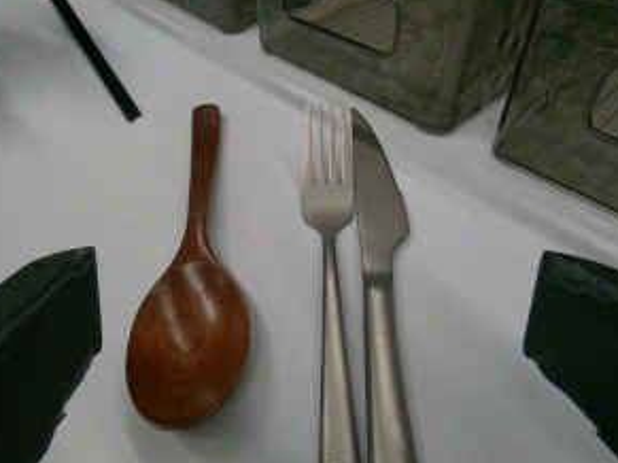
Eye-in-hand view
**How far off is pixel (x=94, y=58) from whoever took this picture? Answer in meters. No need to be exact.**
approximately 0.31 m

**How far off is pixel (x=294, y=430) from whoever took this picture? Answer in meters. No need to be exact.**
approximately 0.14 m

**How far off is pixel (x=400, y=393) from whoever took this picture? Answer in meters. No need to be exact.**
approximately 0.15 m

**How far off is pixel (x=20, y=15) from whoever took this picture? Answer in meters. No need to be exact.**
approximately 0.38 m

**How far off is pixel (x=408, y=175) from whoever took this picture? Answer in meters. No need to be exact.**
approximately 0.22 m

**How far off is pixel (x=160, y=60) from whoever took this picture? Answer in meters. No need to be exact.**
approximately 0.31 m

